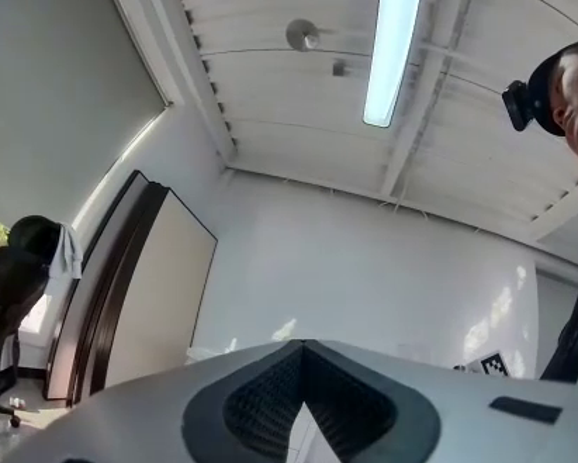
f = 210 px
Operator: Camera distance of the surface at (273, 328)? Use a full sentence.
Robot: The camera sees the surface at (273, 328) at a depth of 1.8 m.
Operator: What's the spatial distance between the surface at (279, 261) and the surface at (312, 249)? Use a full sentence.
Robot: The distance separating the surface at (279, 261) and the surface at (312, 249) is roughly 0.4 m.
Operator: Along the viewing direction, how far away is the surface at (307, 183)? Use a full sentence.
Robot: The camera sees the surface at (307, 183) at a depth of 2.6 m.
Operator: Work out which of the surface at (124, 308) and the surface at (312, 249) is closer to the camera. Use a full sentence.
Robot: In this photo, of the surface at (124, 308) and the surface at (312, 249), the one closer to the camera is the surface at (124, 308).
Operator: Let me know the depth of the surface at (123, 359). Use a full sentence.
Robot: The camera's distance to the surface at (123, 359) comes out to 1.1 m.
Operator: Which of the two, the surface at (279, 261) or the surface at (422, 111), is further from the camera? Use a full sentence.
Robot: Looking at the surface at (279, 261) and the surface at (422, 111), the one further back is the surface at (279, 261).
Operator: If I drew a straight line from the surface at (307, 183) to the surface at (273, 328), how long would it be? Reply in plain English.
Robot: Straight-line distance, the surface at (307, 183) to the surface at (273, 328): 1.7 m.
